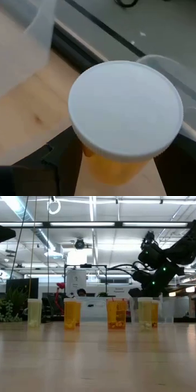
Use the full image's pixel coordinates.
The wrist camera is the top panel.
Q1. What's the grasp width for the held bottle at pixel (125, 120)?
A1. 4.4 centimetres

